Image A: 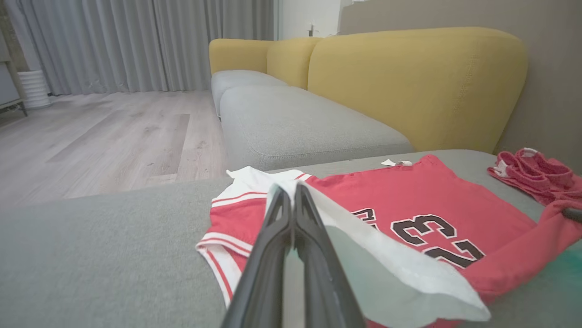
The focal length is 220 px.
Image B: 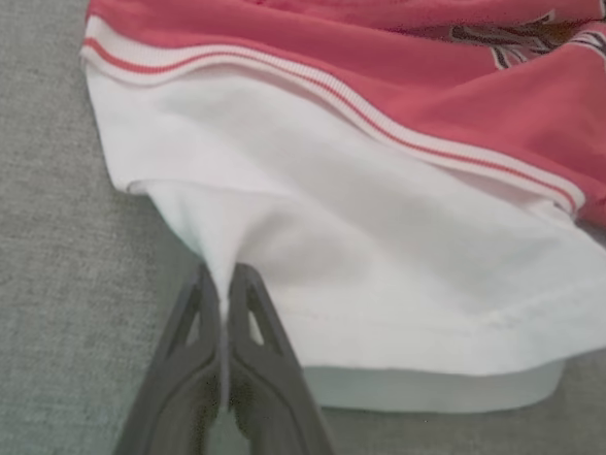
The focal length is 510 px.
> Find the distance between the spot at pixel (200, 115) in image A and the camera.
As far as I can tell, the spot at pixel (200, 115) in image A is 81.0 inches from the camera.
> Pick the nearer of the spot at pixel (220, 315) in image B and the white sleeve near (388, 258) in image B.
Between the spot at pixel (220, 315) in image B and the white sleeve near (388, 258) in image B, the lens is nearest to the spot at pixel (220, 315) in image B.
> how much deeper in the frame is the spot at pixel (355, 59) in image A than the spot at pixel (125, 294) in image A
The camera's distance to the spot at pixel (355, 59) in image A is greater than its distance to the spot at pixel (125, 294) in image A by 33.7 inches.
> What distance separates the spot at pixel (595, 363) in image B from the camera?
The range from the camera to the spot at pixel (595, 363) in image B is 5.9 inches.
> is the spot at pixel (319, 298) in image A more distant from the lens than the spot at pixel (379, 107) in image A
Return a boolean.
False
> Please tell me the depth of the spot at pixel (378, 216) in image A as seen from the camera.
The spot at pixel (378, 216) in image A appears at a camera distance of 11.3 inches.
